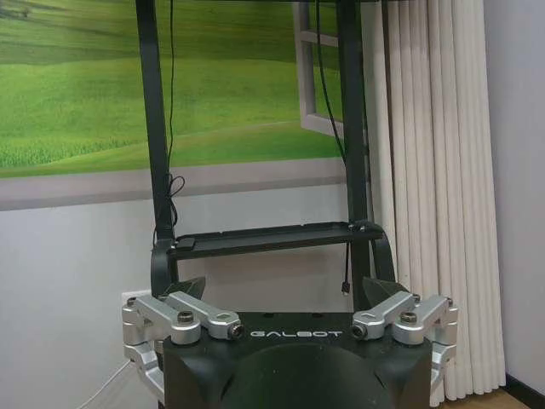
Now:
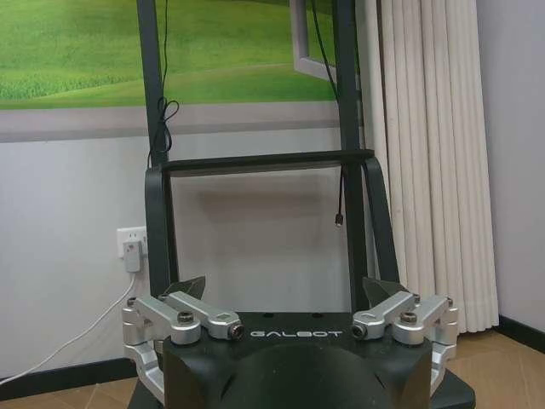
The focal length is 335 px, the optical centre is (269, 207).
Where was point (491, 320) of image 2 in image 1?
[498, 381]
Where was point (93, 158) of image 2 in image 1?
[97, 222]
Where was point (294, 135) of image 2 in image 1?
[300, 193]
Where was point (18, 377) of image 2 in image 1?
out of view
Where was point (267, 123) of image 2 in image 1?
[273, 182]
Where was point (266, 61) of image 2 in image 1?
[272, 119]
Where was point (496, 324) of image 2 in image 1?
[503, 384]
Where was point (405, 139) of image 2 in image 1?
[413, 202]
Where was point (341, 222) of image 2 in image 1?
[347, 291]
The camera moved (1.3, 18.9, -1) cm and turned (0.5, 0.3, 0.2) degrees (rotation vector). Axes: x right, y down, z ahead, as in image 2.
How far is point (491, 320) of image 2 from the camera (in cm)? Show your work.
Same point in image 1: (498, 381)
Lens distortion: small
With the camera's turn undone = (498, 381) rotated by (-0.5, -0.3, -0.2) degrees = (497, 383)
Disparity in y = 383 - 320 = 63 px
Pixels from centre = 383 - 207 = 176 px
Depth = (focal length × move down - pixels from centre × move ahead) / disparity = (335 × 18.9 - 176 × (-1)) / 63 = (6331.5 - (-176)) / 63 = 6507.5 / 63 = 103.3 cm
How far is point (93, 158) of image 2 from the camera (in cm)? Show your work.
Same point in image 1: (97, 222)
Lens distortion: small
With the camera's turn undone = (97, 222) rotated by (-0.5, -0.3, -0.2) degrees = (95, 226)
Disparity in y = 226 - 158 = 68 px
Pixels from centre = 226 - 207 = 19 px
Depth = (focal length × move down - pixels from centre × move ahead) / disparity = (335 × 18.9 - 19 × (-1)) / 68 = (6331.5 - (-19)) / 68 = 6350.5 / 68 = 93.4 cm
